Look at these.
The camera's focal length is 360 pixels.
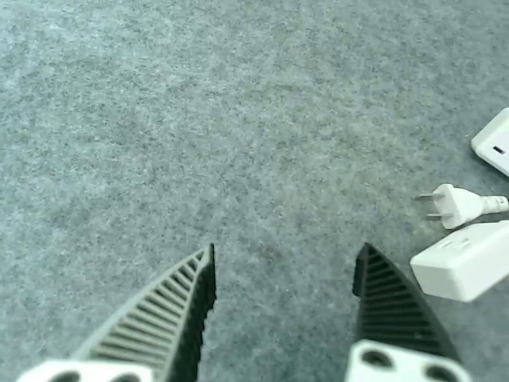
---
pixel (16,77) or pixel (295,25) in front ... pixel (16,77)
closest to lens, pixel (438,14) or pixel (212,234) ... pixel (212,234)
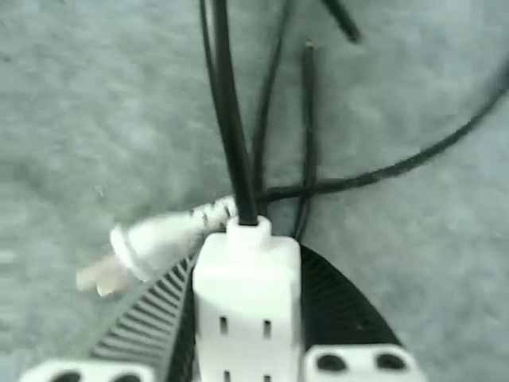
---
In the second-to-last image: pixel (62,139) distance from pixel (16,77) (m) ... 0.035
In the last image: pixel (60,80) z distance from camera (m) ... 0.109
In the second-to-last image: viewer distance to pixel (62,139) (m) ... 0.159
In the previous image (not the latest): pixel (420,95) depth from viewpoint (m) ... 0.190
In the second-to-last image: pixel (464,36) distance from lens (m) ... 0.200
